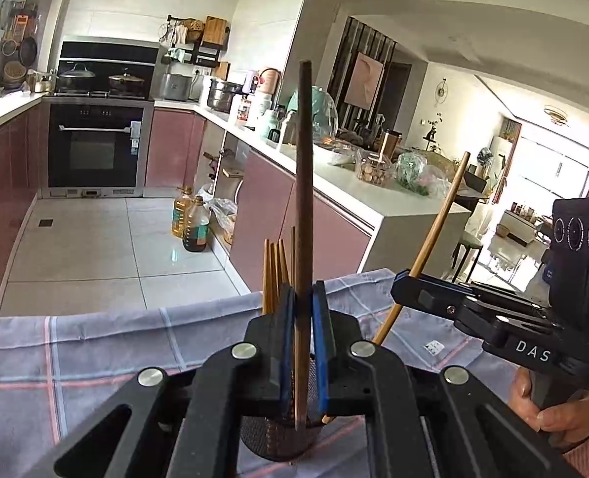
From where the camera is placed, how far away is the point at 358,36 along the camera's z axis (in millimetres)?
3134

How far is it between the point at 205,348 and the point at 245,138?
1.21 metres

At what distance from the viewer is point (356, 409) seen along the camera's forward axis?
6.9 cm

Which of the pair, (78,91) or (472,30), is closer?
(78,91)

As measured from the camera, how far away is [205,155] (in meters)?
2.03

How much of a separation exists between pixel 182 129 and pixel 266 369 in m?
2.43

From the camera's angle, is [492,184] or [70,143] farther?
[492,184]

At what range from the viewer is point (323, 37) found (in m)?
1.65

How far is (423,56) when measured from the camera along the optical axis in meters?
3.81

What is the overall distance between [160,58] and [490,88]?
5.68 metres

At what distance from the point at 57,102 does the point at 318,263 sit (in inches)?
82.66

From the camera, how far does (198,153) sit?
7.127 ft

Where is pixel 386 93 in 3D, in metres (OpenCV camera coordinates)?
(1.347, -2.101, 3.920)

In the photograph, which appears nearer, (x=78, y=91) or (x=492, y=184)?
(x=78, y=91)

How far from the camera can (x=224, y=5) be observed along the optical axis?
2192mm

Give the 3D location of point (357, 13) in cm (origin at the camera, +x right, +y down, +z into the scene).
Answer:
(72.5, -258.4, 274.5)

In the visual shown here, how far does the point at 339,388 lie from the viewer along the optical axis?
7.3cm
